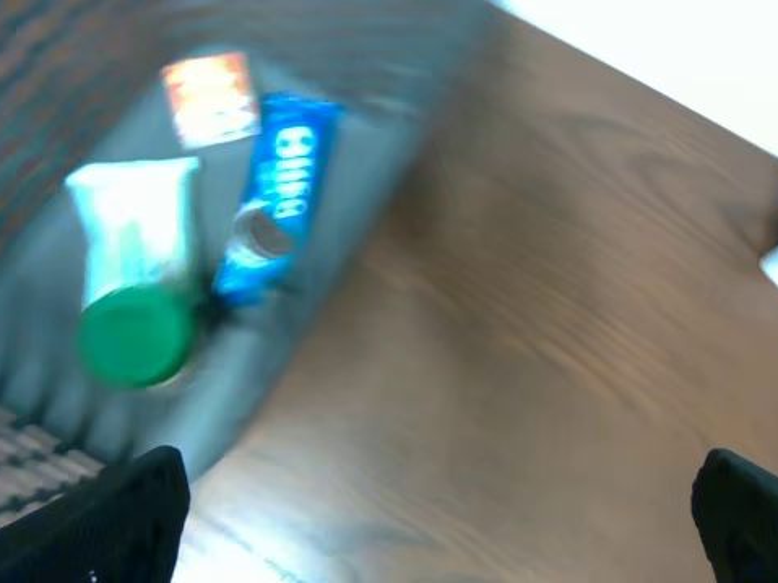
Operator question: is the green lid near 137,322 on the right of the gripper? No.
Which way, and how far, should the hand shift sideways to be centered on the blue packet near 293,142? No need to be exact. Write numbers in words. Left: five inches.
Along the approach direction, how far is the blue packet near 293,142 past the fingertips? No need to be exact. Write numbers in words. Sixteen inches.
In the approach direction, what's the distance between the fingertips and the green lid near 137,322? No need to be exact. Write numbers in words. Nine inches.
